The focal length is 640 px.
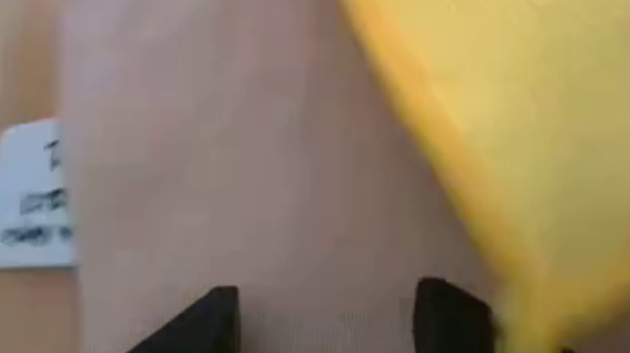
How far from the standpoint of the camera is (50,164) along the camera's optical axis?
0.148 metres

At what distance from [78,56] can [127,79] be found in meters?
0.018

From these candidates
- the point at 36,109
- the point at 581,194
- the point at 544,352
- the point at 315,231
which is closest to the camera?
the point at 544,352

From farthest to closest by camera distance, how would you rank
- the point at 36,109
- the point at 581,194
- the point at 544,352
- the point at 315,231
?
the point at 36,109
the point at 315,231
the point at 581,194
the point at 544,352

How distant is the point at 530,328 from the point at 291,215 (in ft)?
0.171

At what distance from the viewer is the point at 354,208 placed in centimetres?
12.2

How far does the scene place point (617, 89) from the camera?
4.11 inches

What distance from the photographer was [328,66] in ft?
0.440

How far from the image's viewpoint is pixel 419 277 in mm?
116

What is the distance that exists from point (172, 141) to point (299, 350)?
53mm

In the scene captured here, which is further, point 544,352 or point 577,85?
point 577,85

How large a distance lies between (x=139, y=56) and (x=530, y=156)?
0.090 meters

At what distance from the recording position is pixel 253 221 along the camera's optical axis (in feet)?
0.411

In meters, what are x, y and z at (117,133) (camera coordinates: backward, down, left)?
(-0.141, -0.010, 0.044)

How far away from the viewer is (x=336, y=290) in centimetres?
11.8

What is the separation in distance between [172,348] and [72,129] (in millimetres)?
87

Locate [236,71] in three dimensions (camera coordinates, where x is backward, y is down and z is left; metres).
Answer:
(-0.139, -0.023, 0.017)

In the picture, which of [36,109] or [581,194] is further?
[36,109]

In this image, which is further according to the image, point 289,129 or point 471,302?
point 289,129

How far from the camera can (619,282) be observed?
0.092 m

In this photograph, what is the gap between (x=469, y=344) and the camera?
85mm

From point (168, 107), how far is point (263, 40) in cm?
2.5

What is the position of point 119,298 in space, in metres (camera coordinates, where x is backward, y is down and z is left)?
(-0.129, 0.025, 0.040)
